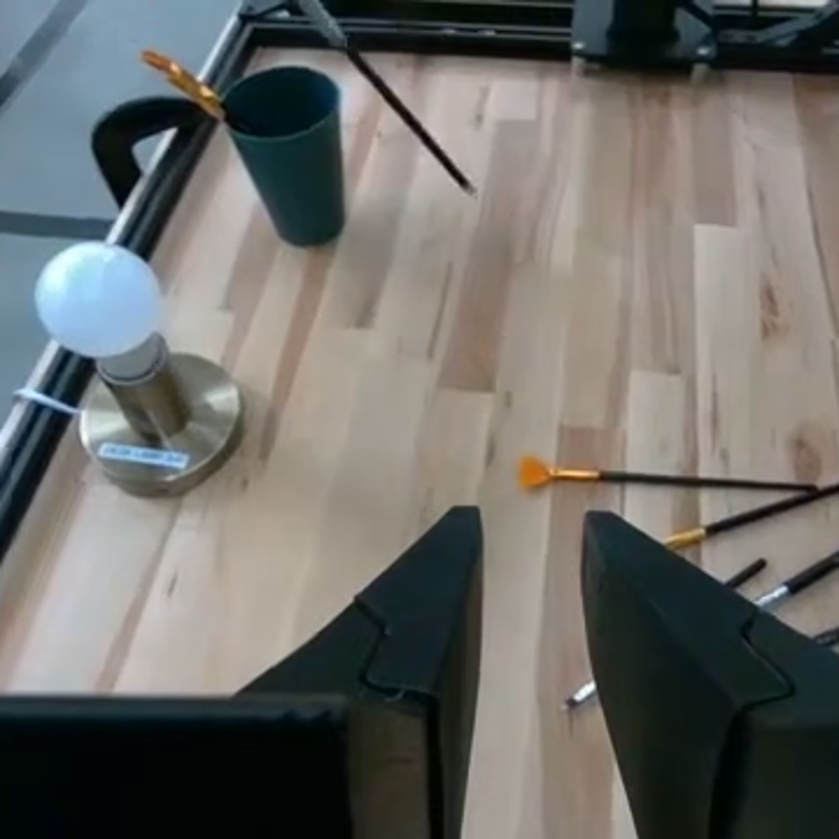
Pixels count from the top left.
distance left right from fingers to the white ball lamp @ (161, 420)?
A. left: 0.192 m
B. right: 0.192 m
A.
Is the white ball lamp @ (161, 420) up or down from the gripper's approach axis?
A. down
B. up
A.
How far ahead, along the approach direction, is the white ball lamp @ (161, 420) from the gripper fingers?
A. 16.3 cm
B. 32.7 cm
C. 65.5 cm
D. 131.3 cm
B.
